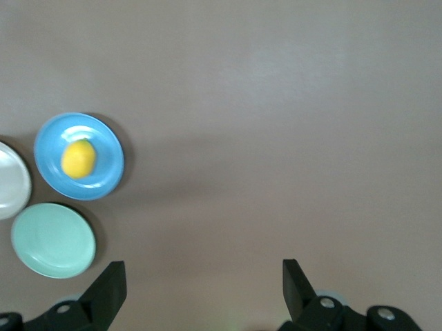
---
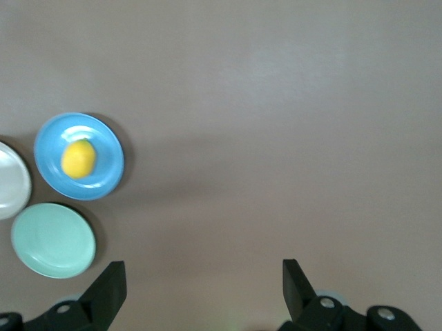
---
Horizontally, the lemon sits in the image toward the left.
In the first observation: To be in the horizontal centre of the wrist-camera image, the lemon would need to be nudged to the right.
